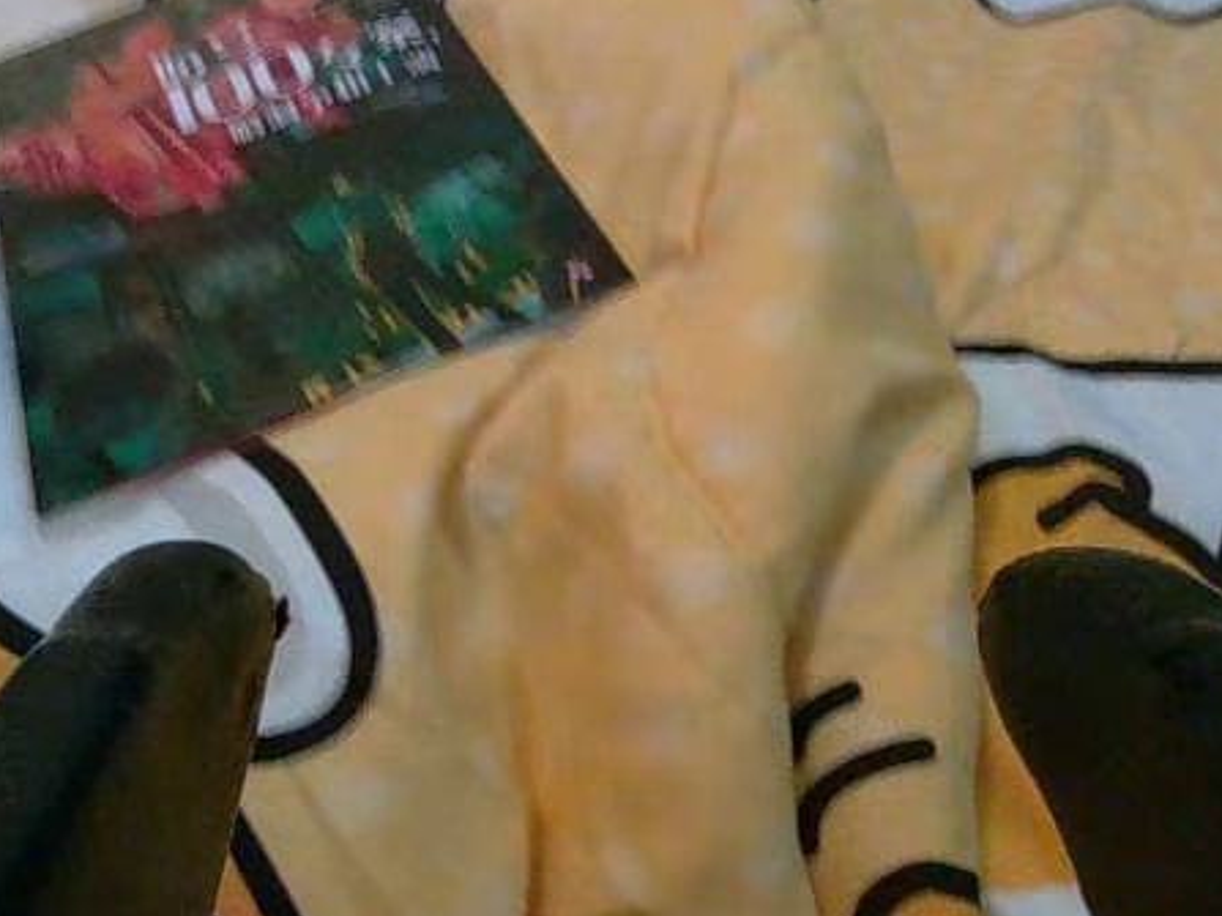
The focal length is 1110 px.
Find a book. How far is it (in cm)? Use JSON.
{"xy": [274, 198], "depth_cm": 28.1}
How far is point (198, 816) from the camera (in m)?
0.083
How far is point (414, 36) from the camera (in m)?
0.316
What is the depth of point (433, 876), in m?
0.185
